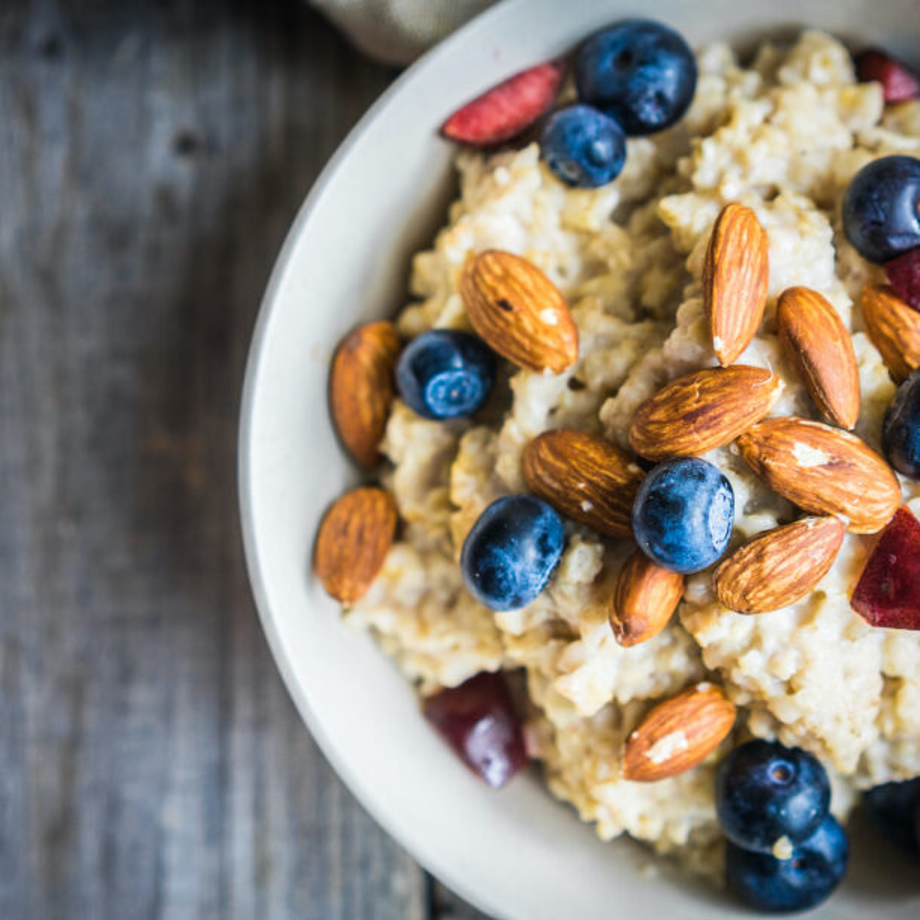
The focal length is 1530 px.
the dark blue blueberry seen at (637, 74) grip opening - 2 centimetres
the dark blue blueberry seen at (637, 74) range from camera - 22 centimetres
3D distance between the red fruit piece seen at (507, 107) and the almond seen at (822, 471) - 7 centimetres
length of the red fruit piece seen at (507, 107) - 2 centimetres
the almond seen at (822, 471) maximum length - 2 centimetres
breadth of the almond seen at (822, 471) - 1 centimetre
